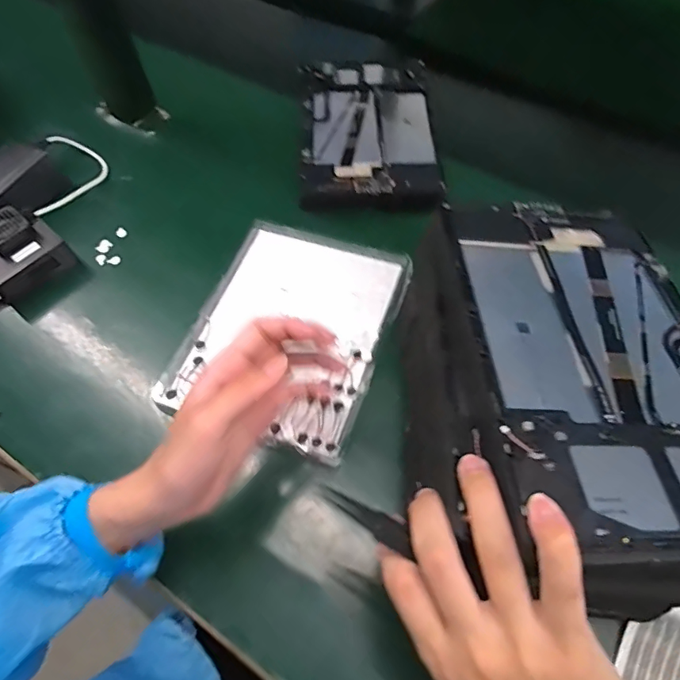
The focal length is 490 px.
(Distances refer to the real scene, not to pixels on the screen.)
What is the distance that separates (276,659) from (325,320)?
26.9 cm

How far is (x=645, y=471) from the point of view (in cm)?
23.6

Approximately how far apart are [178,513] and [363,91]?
1.706ft

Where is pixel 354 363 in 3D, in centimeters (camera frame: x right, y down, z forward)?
(1.3, 2.0, 42.1)

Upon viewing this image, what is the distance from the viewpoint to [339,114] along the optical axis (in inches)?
22.28

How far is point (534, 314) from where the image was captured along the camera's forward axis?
11.54 inches

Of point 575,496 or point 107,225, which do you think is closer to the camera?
point 575,496

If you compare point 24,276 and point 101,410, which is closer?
point 101,410

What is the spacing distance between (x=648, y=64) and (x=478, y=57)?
0.223 metres

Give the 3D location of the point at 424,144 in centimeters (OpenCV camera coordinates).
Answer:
(9.3, -21.5, 53.6)

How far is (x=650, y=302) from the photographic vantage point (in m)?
0.312

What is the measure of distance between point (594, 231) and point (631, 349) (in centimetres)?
10.9

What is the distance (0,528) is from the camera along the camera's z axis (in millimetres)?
303

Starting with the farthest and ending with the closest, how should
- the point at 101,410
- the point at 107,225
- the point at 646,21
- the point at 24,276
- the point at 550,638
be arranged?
the point at 646,21, the point at 107,225, the point at 24,276, the point at 101,410, the point at 550,638

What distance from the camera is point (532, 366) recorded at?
0.266 metres

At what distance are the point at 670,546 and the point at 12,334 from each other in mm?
523

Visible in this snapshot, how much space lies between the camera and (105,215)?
517 mm

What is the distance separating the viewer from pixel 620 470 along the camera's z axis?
0.235m

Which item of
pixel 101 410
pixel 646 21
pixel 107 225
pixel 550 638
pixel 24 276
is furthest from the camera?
pixel 646 21

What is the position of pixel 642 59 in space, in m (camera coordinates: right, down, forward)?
(0.393, -0.365, 0.633)

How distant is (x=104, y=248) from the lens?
1.663 feet

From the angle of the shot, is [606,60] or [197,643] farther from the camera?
[606,60]

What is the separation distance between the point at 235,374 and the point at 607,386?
0.208 meters
